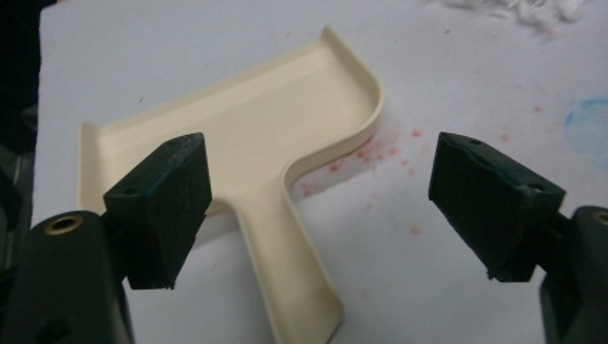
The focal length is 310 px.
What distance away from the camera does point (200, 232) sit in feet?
0.524

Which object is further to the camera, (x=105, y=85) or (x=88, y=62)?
(x=88, y=62)

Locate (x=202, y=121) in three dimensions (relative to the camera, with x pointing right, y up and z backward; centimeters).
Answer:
(-6.5, 3.3, -20.2)

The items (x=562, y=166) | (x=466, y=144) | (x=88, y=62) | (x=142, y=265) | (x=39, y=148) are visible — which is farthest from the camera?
(x=88, y=62)

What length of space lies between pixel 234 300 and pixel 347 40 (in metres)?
0.188

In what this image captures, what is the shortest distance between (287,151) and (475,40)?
0.150 metres

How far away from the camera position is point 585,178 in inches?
5.77

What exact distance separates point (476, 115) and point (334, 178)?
0.089 meters

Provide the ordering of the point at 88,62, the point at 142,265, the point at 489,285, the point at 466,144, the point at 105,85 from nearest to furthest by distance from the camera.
the point at 142,265
the point at 466,144
the point at 489,285
the point at 105,85
the point at 88,62

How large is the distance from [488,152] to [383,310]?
0.249 feet

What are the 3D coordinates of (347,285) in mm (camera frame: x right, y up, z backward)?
(20, -50, -135)

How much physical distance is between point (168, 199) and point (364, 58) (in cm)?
17.7

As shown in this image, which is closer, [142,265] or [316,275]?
[142,265]

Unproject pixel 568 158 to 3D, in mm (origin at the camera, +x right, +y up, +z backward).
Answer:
(133, 7, -153)

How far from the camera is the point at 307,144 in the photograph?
0.590ft

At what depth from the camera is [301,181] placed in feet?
0.550

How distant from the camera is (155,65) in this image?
0.243 m

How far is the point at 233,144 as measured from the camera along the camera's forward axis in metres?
0.188

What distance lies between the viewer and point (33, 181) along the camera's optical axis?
206 mm

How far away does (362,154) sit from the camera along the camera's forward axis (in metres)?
0.171

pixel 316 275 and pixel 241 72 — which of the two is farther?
pixel 241 72

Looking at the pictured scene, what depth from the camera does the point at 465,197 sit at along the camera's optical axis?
92mm

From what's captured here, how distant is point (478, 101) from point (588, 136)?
2.15 inches
